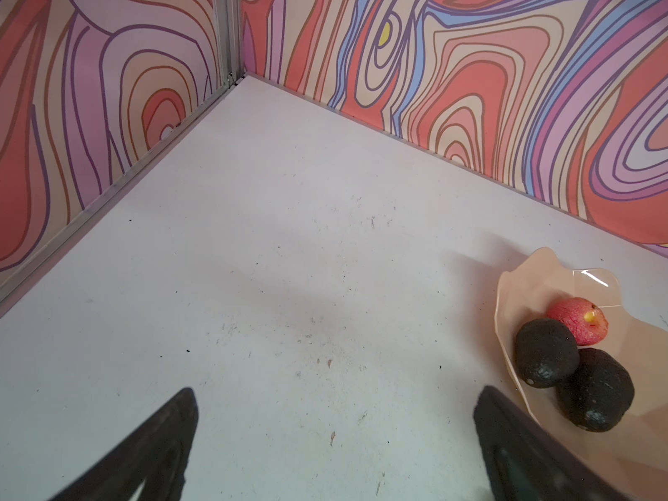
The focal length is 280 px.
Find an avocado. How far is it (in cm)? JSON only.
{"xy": [547, 353], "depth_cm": 31.8}
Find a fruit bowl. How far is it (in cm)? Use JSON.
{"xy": [664, 437], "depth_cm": 31.8}
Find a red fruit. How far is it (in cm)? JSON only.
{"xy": [575, 312], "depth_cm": 35.8}
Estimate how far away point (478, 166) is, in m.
0.576
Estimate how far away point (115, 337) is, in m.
0.270
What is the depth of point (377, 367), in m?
0.312
